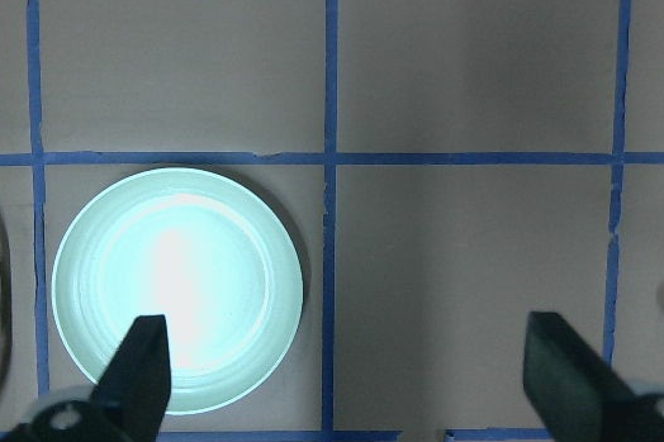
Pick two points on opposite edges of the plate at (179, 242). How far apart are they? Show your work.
Actual size: about 19.9 cm
Edges: (64, 239), (294, 335)
Size in the image = sqrt((294 - 64)^2 + (335 - 239)^2) = 249 px
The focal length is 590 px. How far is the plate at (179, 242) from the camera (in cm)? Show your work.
Depth = focal length * actual size / size in the image = 590 * 19.9 / 249 = 47.2 cm
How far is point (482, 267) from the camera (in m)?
0.497
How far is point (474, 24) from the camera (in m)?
0.482
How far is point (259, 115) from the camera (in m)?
0.484
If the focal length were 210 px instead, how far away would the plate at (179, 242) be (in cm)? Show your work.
Depth = focal length * actual size / size in the image = 210 * 19.9 / 249 = 16.8 cm
